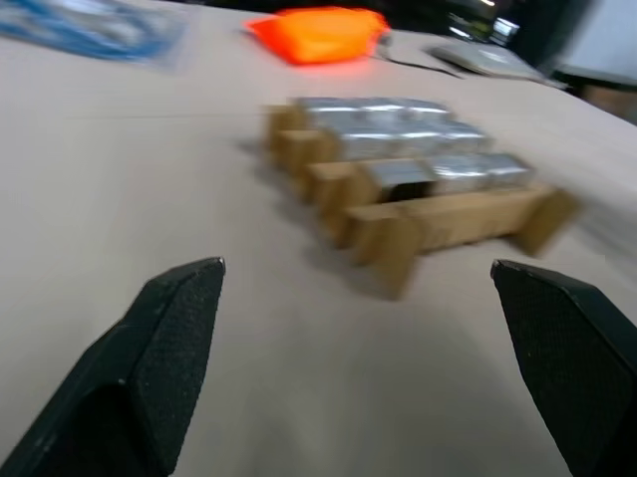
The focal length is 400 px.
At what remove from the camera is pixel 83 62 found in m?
0.334

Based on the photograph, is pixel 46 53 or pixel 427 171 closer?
pixel 427 171

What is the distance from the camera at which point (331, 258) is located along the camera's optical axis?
0.715ft

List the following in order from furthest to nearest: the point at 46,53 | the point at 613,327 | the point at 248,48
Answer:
the point at 248,48 → the point at 46,53 → the point at 613,327

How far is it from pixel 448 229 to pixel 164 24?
1.330ft

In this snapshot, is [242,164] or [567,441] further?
[242,164]

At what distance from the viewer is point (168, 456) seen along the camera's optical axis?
0.219 feet

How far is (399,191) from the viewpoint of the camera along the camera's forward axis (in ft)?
0.706

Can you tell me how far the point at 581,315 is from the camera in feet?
0.225

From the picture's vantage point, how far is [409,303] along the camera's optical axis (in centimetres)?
20.3

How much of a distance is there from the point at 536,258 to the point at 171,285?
271mm

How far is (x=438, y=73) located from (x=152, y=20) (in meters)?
0.415

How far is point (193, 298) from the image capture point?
80mm

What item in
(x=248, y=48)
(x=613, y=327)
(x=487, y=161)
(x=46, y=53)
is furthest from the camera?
(x=248, y=48)

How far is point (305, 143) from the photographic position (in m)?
0.253

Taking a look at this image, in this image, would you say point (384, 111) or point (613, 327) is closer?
point (613, 327)

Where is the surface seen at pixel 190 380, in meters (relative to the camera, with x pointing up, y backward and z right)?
(-0.028, -0.078, -0.025)

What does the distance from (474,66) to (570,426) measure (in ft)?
2.416

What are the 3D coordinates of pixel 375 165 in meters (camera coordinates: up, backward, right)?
(0.041, -0.221, 0.032)

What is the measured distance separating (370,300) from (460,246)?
0.316 ft

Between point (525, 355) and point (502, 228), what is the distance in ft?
0.682

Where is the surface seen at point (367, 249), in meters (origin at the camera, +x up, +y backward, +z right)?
(-0.006, -0.210, 0.026)

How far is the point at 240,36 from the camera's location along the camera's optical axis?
19.44 inches
